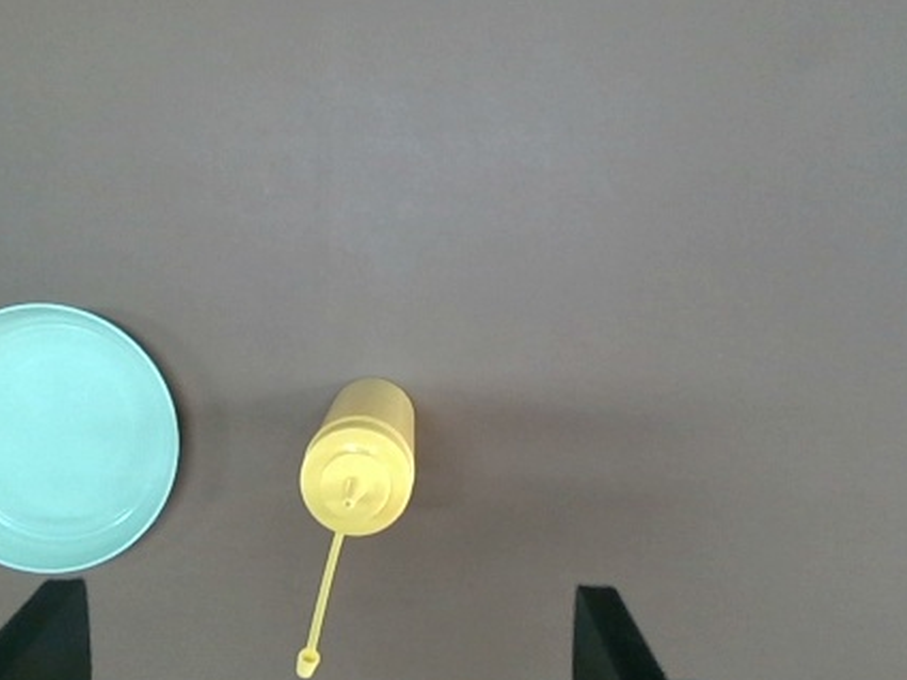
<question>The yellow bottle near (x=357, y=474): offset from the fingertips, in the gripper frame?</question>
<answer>6 mm to the left, then 62 mm down, then 274 mm forward.</answer>
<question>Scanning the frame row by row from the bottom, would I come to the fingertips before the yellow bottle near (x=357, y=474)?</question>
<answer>Yes.</answer>
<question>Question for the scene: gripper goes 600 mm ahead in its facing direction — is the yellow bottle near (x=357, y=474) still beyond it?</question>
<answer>No.</answer>
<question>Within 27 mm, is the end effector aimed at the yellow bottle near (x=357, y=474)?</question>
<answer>No.</answer>
